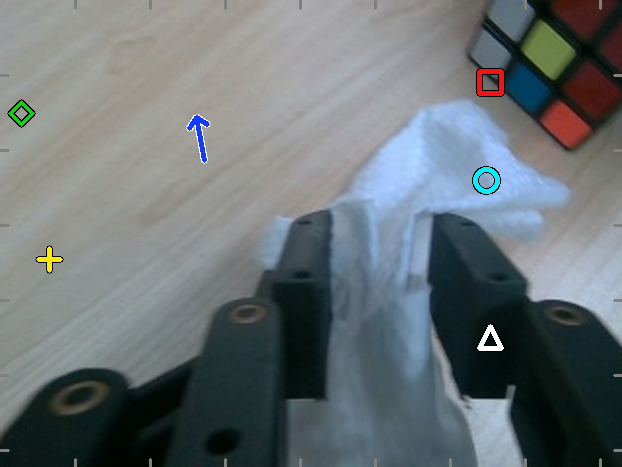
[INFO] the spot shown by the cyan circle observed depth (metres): 0.116
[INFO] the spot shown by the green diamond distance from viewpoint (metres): 0.161
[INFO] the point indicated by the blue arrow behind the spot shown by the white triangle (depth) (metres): 0.087
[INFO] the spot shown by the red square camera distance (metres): 0.158
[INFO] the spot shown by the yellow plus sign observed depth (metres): 0.146
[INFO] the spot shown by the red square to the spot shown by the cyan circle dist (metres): 0.064
